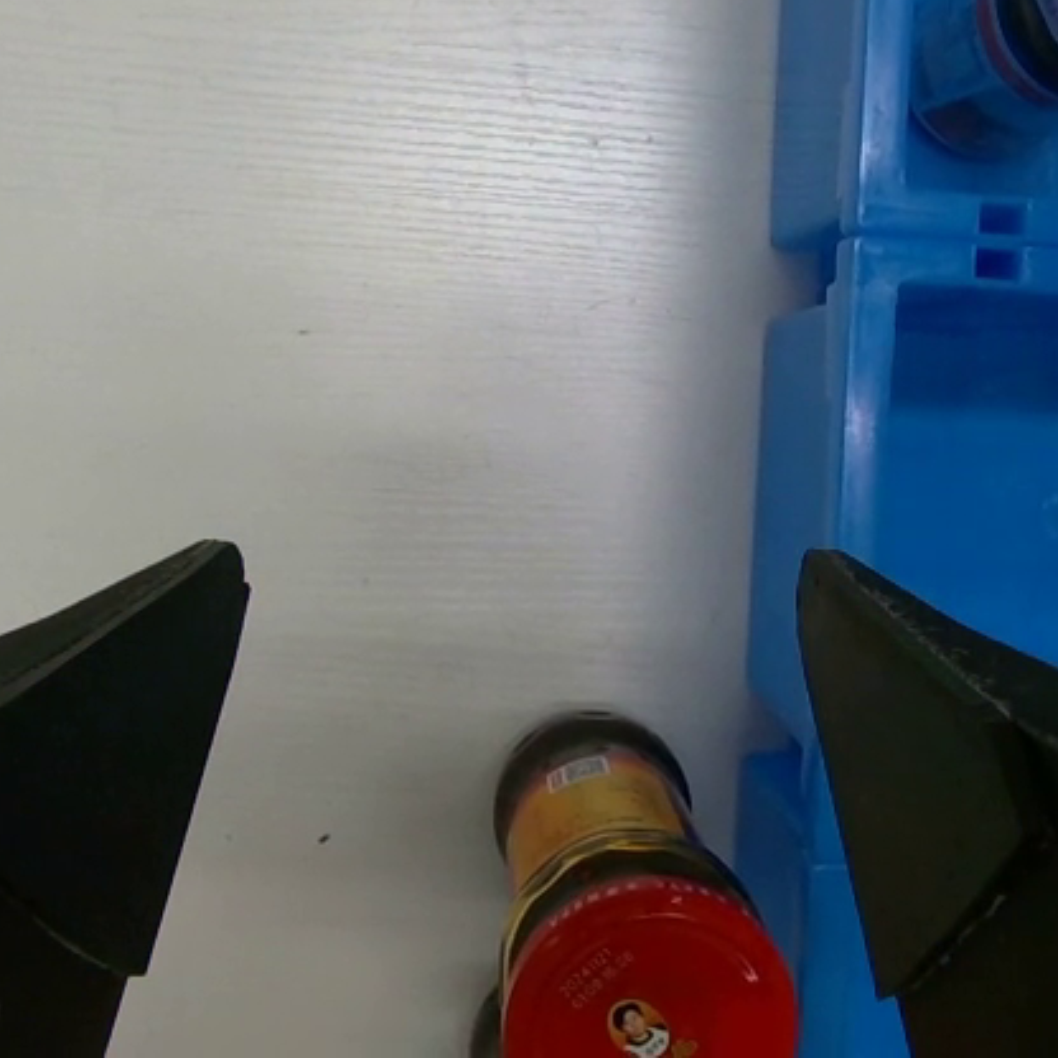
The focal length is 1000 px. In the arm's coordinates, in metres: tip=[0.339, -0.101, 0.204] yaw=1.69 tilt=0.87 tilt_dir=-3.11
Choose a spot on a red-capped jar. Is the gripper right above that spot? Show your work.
Red-capped jar: pixel (639, 954)
Where the gripper would land: (477, 493)
Gap right in the picture ~ 0.031 m
Gap up in the picture ~ -0.092 m
Picture right, in the arm's axes = (cos(yaw), sin(yaw)) = (cos(1.69), sin(1.69)) = (-0.119, 0.993)
Picture up, in the arm's axes = (-sin(yaw), cos(yaw)) = (-0.993, -0.119)
Move = gap right * picture right + gap up * picture up = 0.031 * (-0.119, 0.993) + (-0.092) * (-0.993, -0.119) = (0.088, 0.042) m
Target = tip + move = (0.339, -0.101) + (0.088, 0.042) = (0.427, -0.059) m
Distance to move = sqrt(0.088**2 + 0.042**2) = 0.098 m
Lined up (within 0.02 m)? 0.098 >= 0.02, so no
